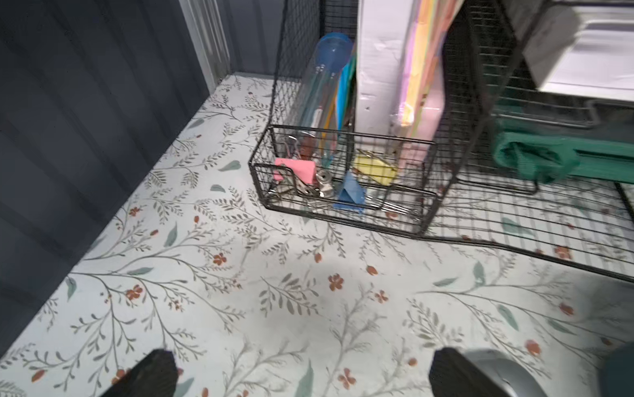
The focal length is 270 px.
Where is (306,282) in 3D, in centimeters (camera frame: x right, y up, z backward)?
(-1.2, -8.1, -27.5)

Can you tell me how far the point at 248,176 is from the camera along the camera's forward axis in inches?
14.30

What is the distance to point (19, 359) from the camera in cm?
22.9

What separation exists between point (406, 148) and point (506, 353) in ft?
0.64

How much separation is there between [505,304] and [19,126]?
1.653ft

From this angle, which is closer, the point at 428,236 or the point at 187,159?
the point at 428,236

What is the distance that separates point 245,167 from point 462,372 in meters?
0.34

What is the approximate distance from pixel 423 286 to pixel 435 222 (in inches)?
2.95

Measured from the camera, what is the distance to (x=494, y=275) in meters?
0.28

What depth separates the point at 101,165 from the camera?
350 millimetres

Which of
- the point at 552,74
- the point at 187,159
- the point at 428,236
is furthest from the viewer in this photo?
the point at 187,159

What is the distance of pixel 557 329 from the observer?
251 millimetres

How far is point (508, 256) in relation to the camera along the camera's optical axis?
29.2 cm

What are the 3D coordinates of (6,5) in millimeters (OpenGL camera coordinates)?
(-289, 168, -238)

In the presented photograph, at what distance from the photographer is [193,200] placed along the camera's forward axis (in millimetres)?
339

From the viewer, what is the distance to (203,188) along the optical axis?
13.85 inches

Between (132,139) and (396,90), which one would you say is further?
(132,139)

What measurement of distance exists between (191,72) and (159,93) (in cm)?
9.5

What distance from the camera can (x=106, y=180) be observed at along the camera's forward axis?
0.36m

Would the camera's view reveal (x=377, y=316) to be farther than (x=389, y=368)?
Yes

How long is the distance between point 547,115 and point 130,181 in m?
0.49

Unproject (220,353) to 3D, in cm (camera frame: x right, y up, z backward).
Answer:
(-8.7, -13.1, -23.5)

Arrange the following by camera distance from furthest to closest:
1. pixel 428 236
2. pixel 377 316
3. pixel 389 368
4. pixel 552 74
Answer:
1. pixel 428 236
2. pixel 377 316
3. pixel 389 368
4. pixel 552 74
